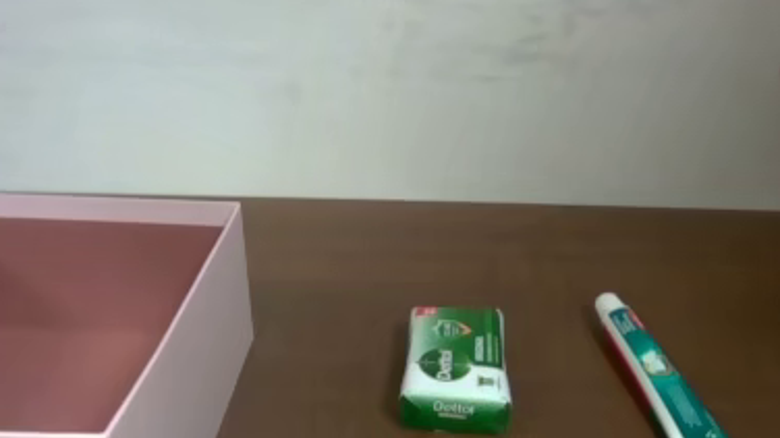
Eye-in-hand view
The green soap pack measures 5.3 centimetres across.
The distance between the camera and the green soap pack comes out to 34.7 centimetres.
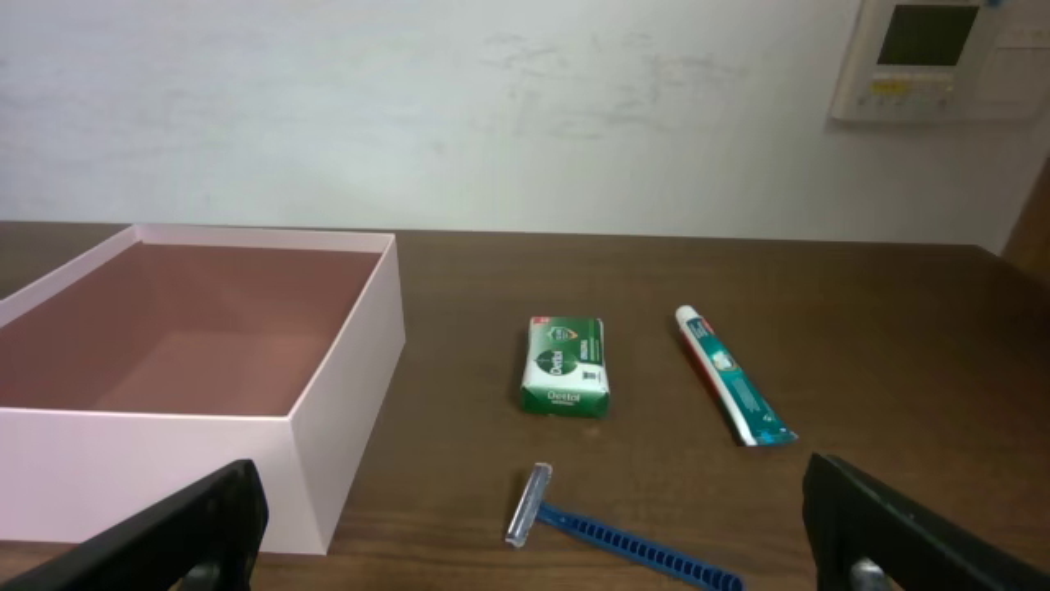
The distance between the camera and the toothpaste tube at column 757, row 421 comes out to 33.9 centimetres.
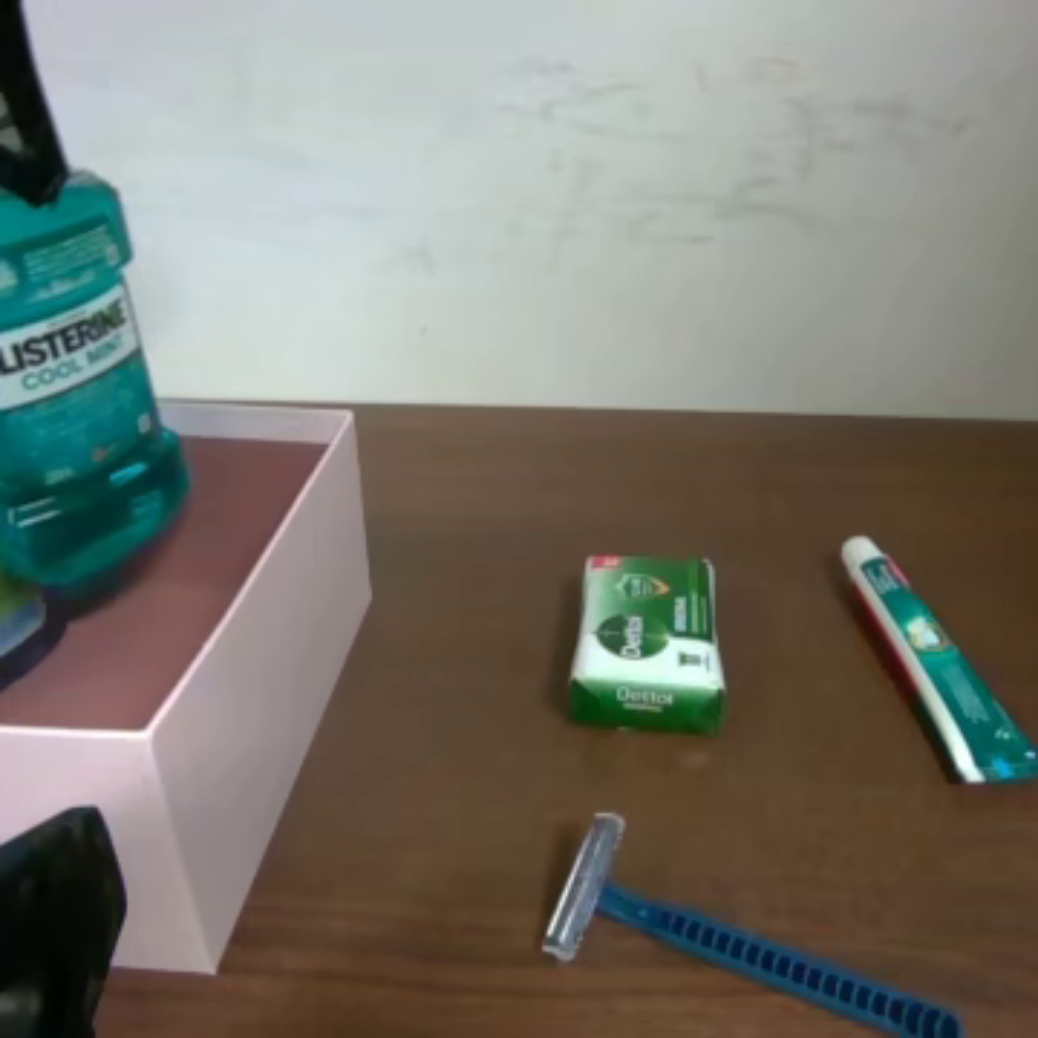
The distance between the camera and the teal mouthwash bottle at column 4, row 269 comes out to 27.5 centimetres.
